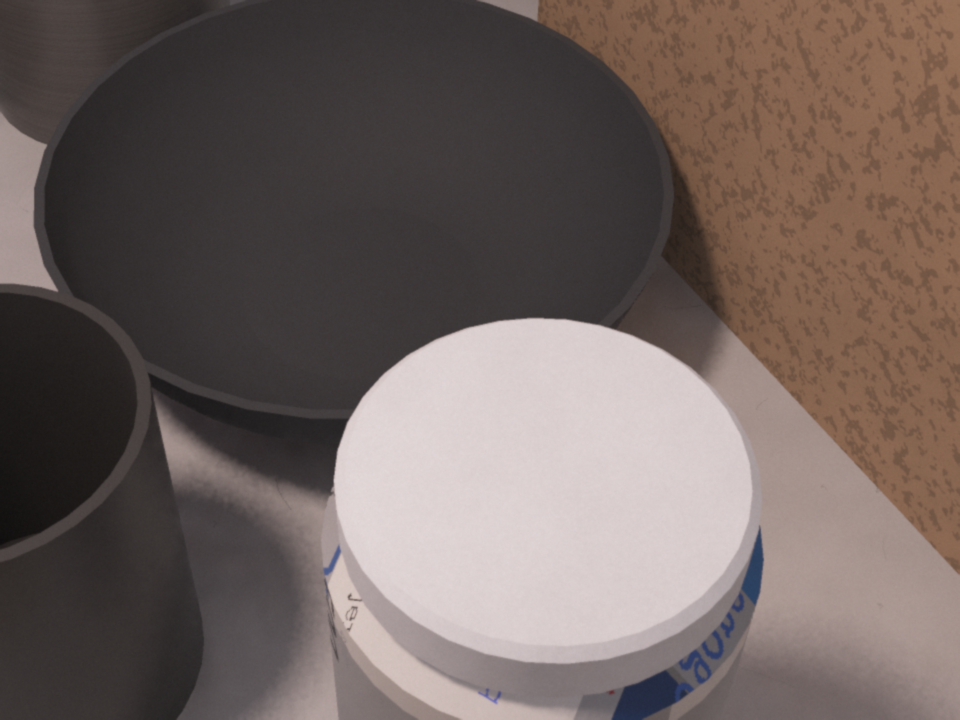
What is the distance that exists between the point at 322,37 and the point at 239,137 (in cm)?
4.5

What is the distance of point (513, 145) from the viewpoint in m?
0.513

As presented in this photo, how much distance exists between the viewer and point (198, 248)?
1.620ft

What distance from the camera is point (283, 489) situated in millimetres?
441

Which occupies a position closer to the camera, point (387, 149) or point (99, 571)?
point (99, 571)

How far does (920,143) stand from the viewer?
37.2 centimetres

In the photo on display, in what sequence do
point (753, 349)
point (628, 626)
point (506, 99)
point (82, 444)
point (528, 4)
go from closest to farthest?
point (628, 626) → point (82, 444) → point (753, 349) → point (506, 99) → point (528, 4)

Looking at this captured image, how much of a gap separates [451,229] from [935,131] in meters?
0.187

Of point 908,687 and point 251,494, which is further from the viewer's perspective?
point 251,494

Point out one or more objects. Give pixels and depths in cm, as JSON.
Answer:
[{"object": "jar", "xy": [541, 533], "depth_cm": 25.4}]

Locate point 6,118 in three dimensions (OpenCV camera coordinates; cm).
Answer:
(-17.1, -8.7, 54.6)

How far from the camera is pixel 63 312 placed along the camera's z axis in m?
0.353

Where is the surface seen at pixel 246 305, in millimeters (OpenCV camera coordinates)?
(-75, -17, 483)

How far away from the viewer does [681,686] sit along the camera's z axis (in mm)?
256

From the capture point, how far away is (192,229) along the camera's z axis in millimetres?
496

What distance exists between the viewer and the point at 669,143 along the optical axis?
47.6cm

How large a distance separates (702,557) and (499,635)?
3.7 centimetres

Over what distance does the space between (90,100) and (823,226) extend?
8.97 inches
